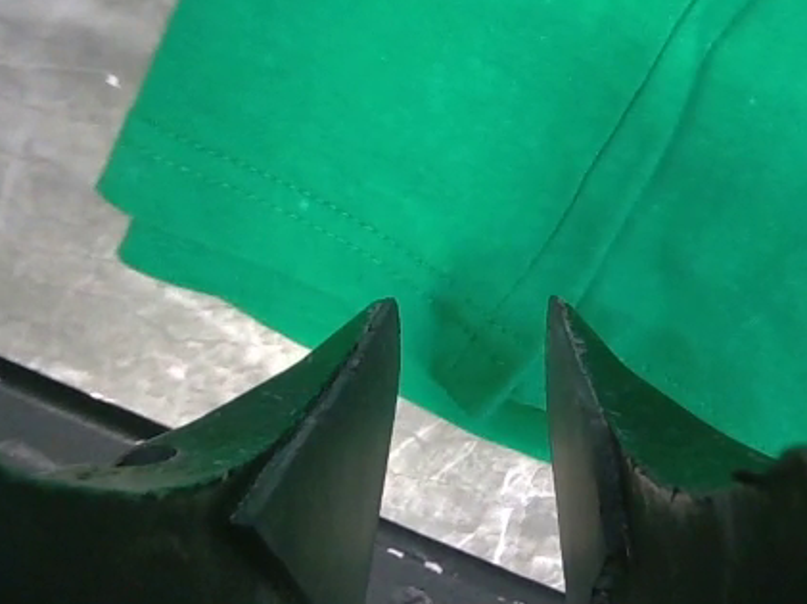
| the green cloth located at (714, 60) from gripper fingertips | 7.6 centimeters |
